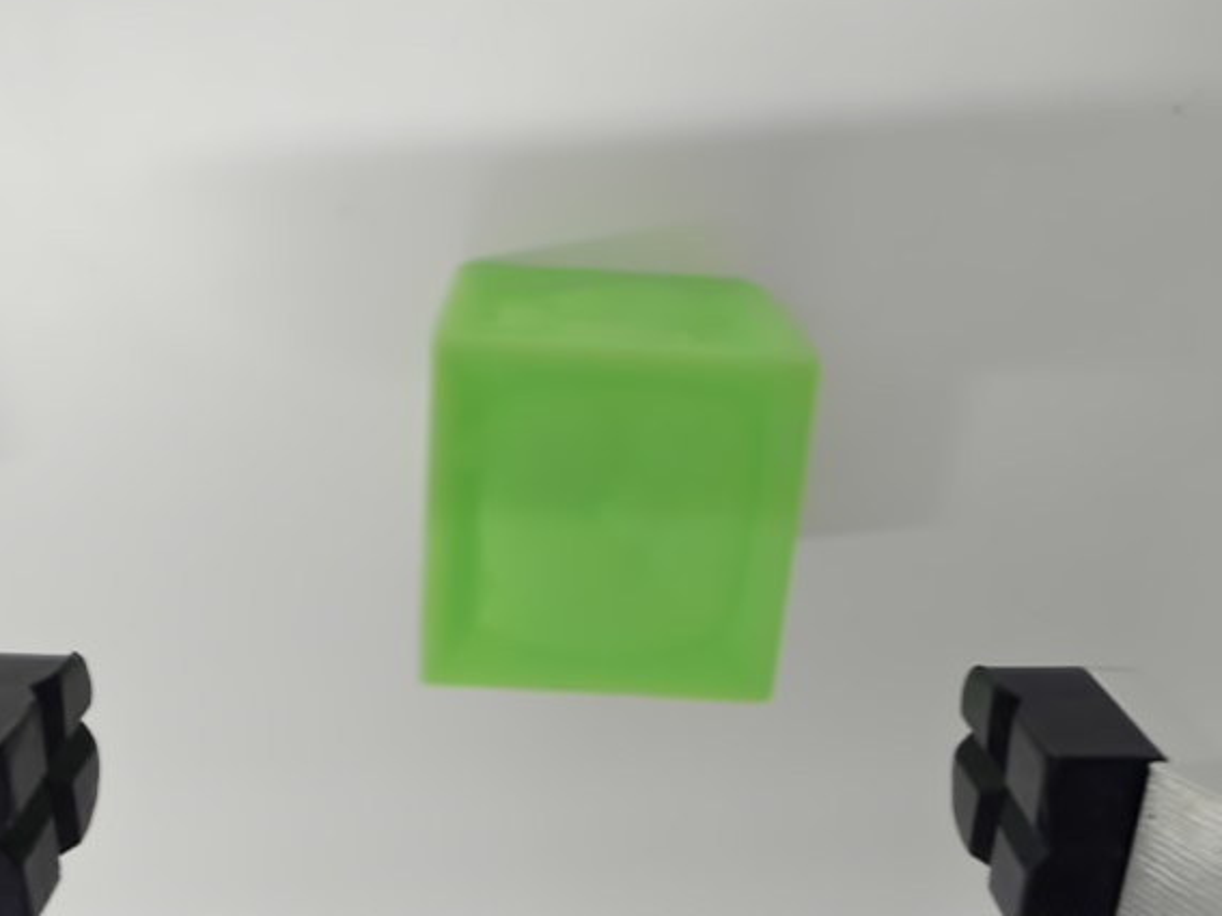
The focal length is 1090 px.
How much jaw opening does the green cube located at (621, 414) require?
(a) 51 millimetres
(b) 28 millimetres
(a) 51 millimetres
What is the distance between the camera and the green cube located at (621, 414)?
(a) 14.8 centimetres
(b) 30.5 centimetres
(a) 14.8 centimetres
